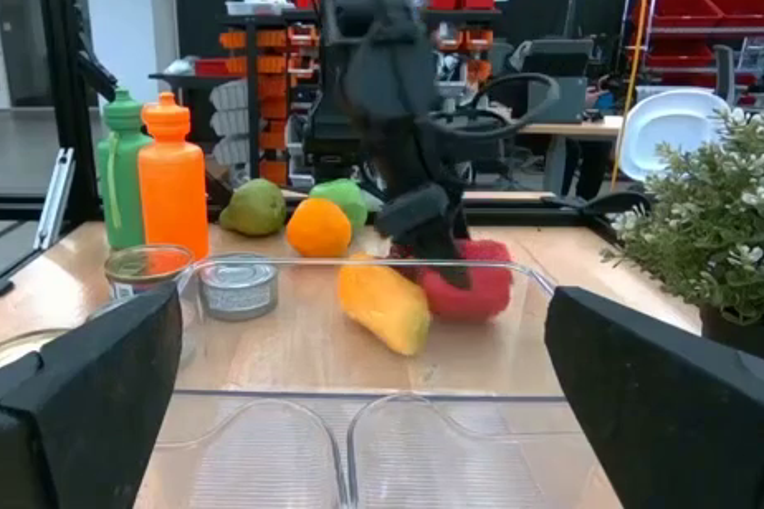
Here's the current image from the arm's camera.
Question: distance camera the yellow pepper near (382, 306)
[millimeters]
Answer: 450 millimeters or so.

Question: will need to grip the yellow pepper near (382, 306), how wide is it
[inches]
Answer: roughly 2.2 inches

